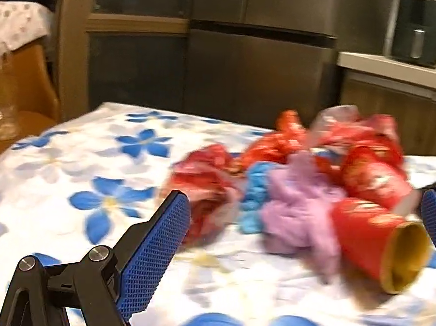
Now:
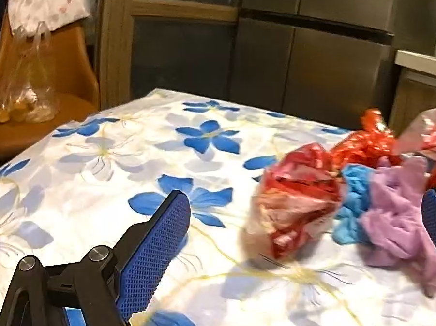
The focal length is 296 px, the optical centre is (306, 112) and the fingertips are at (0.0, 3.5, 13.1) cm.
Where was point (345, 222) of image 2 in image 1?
[250, 214]
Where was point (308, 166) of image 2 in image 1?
[206, 162]
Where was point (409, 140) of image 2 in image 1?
[311, 137]
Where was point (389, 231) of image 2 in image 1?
[280, 221]
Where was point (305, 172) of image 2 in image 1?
[199, 167]
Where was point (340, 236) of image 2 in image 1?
[244, 226]
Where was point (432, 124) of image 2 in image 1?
[333, 121]
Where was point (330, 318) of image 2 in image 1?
[221, 296]
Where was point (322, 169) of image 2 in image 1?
[220, 165]
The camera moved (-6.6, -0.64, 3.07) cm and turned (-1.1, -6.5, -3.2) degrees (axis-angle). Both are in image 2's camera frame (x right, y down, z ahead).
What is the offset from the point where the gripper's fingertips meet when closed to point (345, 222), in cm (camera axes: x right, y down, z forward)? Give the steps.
In image 1: (250, 214)
Lens distortion: too large to triangulate
Depth by eye ≈ 25.7 cm
Right of the camera ≈ 3.6 cm
Down from the camera ≈ 10.2 cm
From the fingertips = (right, down, depth) − fingertips = (3.6, 10.2, 25.7) − (0.0, 3.5, 13.1) = (3.6, 6.7, 12.6) cm
Would the fingertips close on that exact spot? no
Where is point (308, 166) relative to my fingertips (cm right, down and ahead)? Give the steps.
In image 1: (206, 162)
Lens distortion: too large to triangulate
Depth by eye ≈ 23.1 cm
Right of the camera = (x − centre x) × depth ÷ focal length = (308 − 306) × 23.1 ÷ 296 = 0.2 cm
Down from the camera = (y − centre y) × depth ÷ focal length = (166 − 112) × 23.1 ÷ 296 = 4.2 cm
From the fingertips = (right, down, depth) − fingertips = (0.2, 4.2, 23.1) − (0.0, 3.5, 13.1) = (0.2, 0.7, 10.0) cm
Would the fingertips close on that exact spot? no
